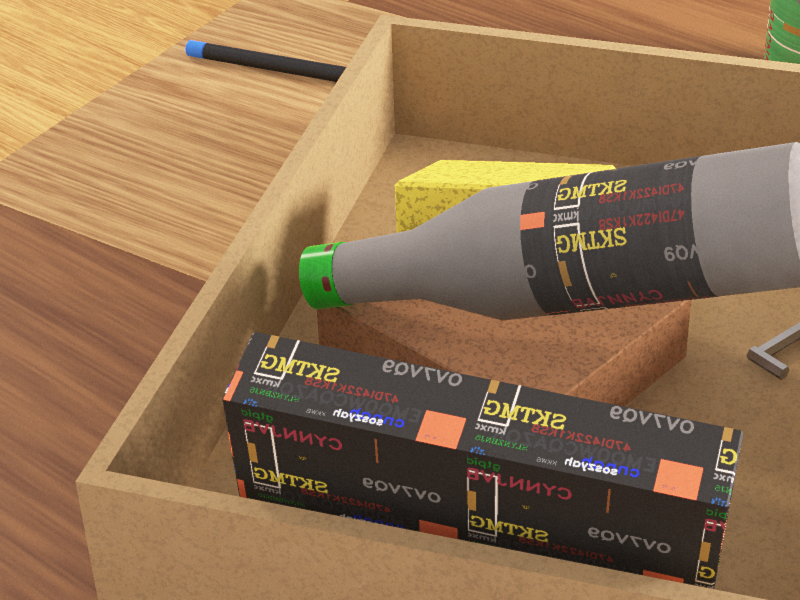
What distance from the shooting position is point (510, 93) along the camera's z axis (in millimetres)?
959

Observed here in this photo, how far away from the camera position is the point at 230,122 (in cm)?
101.9

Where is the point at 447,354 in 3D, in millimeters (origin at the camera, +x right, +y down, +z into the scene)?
(22, 25, 773)

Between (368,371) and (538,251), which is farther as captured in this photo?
(538,251)

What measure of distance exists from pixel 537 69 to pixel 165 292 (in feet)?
0.795

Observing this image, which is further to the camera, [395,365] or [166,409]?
[166,409]

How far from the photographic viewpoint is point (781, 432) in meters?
0.780

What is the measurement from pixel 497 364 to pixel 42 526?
0.214m

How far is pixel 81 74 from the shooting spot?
2465mm

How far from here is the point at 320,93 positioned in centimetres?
104.4

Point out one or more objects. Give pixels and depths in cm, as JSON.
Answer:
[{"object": "bottle", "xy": [586, 241], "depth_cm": 71.1}, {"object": "pen", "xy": [264, 60], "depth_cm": 106.3}]

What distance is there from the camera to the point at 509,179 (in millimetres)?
814

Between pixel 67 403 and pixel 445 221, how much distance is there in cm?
20.9

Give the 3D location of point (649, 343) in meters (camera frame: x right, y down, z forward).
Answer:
(0.116, 0.020, 0.789)

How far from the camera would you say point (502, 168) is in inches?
33.19

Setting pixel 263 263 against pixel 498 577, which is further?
pixel 263 263

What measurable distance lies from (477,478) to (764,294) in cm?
30.0

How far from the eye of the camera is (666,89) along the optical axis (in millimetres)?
929
